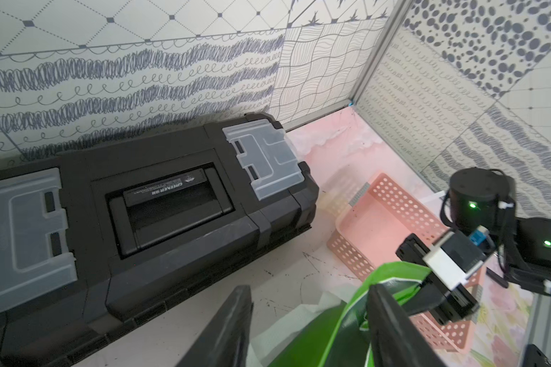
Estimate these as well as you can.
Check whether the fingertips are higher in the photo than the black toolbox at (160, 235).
no
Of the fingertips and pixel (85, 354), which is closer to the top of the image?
the fingertips
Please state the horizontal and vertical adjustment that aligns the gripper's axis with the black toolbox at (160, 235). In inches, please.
6.5 in to the left / 4.0 in down
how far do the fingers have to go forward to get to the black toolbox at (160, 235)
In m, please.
0.143 m
